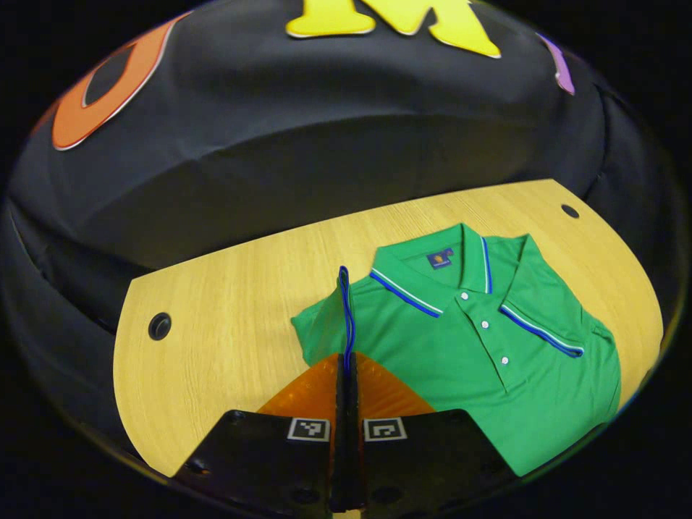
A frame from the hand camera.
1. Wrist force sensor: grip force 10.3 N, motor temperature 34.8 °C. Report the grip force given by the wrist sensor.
The grip force is 10.3 N.
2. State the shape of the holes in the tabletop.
The holes in the tabletop are round.
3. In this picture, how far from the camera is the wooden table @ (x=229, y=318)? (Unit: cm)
25.6 centimeters.
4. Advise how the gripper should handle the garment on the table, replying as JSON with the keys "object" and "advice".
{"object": "garment", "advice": "Pinch the fabric gently and lift it slowly so that it doesn't snag or stretch."}
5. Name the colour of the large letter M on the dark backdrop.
The letter M is yellow.
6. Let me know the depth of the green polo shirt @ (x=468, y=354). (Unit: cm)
18.8 centimeters.
